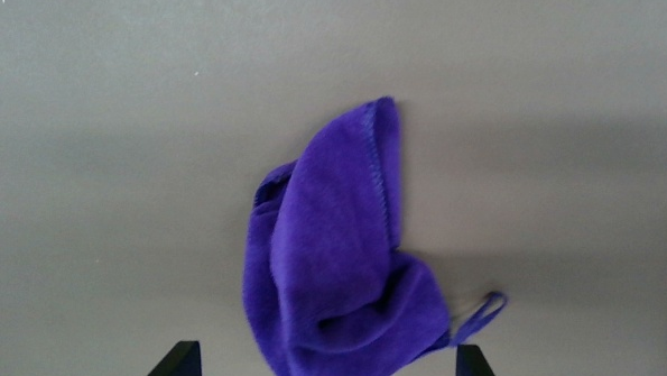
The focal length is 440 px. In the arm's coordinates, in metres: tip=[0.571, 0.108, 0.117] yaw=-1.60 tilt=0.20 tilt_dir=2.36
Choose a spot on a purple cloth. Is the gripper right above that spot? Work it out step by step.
Purple cloth: pixel (344, 308)
Going straight down, the gripper lands at: (356, 277)
Offset right in the image ~ -0.005 m
Offset up in the image ~ -0.011 m
Image right, in the arm's axes = (cos(yaw), sin(yaw)) = (cos(-1.60), sin(-1.60)) = (-0.029, -1.000)
Image up, in the arm's axes = (-sin(yaw), cos(yaw)) = (1.000, -0.029)
Move = offset right * image right + offset up * image up = -0.005 * (-0.029, -1.000) + (-0.011) * (1.000, -0.029) = (-0.011, 0.005) m
Goal = tip + move = (0.571, 0.108) + (-0.011, 0.005) = (0.560, 0.113) m
Length of the move = sqrt((-0.011)**2 + 0.005**2) = 0.012 m
Lined up (within 0.02 m)? 0.012 < 0.02, so yes
